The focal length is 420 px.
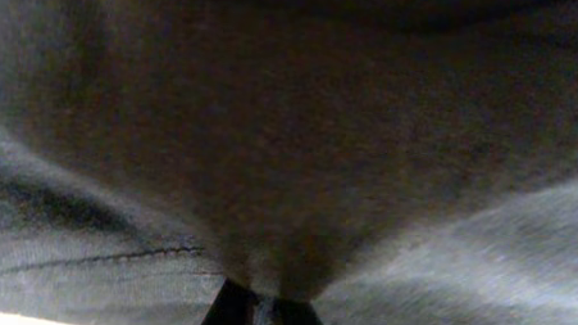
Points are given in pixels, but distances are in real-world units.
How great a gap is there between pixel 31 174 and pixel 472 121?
0.09m

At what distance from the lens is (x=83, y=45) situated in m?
0.07

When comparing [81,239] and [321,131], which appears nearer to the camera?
[321,131]

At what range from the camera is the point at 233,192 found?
83 mm

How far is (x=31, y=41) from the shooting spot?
0.215 ft

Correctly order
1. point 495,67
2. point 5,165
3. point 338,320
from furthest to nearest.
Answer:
point 338,320 → point 5,165 → point 495,67

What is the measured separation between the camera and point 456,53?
0.204ft

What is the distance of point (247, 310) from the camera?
0.243 ft

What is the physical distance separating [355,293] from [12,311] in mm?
101

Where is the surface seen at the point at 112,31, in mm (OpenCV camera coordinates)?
(-29, -21, 64)

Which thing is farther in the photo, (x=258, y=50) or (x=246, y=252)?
(x=246, y=252)

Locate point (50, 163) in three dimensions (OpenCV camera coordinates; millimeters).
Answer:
(-49, 0, 83)

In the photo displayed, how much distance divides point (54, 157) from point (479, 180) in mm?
80

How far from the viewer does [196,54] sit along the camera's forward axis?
65 mm

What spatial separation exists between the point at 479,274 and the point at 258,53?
0.227 feet

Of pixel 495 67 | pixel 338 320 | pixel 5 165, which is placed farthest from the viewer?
pixel 338 320

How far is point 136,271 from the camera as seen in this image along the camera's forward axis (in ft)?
0.34

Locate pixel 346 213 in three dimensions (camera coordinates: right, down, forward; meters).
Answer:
(0.011, 0.010, 0.084)

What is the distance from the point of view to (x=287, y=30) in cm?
6.2

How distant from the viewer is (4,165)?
0.09 m

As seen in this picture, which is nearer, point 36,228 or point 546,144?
point 546,144

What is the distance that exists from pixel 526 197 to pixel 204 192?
2.33 inches

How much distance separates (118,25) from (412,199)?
60 mm
